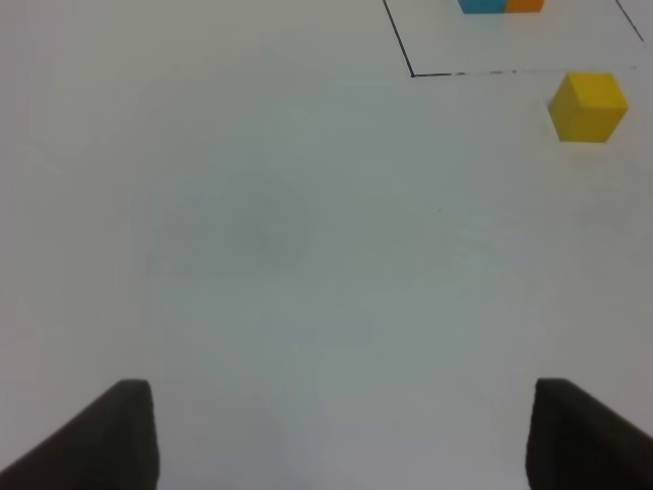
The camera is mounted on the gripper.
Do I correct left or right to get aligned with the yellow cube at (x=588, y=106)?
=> Right.
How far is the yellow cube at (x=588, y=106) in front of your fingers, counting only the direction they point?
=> 377 millimeters.
